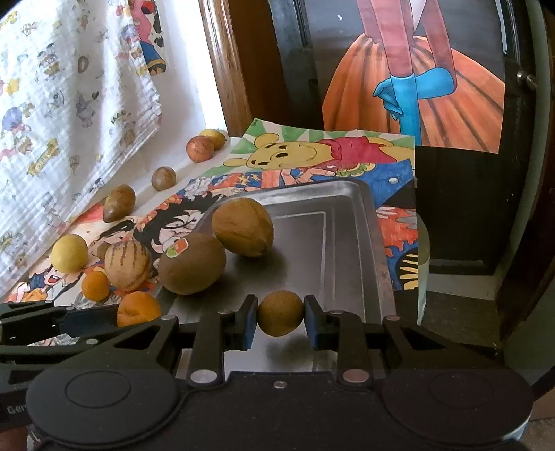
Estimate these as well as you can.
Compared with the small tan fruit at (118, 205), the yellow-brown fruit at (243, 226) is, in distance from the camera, closer.
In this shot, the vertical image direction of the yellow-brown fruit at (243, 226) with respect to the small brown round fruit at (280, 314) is up.
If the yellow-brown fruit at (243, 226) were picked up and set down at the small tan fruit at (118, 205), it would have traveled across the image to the left.
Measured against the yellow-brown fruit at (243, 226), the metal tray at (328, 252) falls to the right in the image.
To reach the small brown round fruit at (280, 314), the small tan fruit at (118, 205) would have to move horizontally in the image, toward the right.
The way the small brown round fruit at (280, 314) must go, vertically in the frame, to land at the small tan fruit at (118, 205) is up.
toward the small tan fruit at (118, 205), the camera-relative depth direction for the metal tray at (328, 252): farther
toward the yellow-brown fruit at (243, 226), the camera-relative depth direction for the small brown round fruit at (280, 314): farther
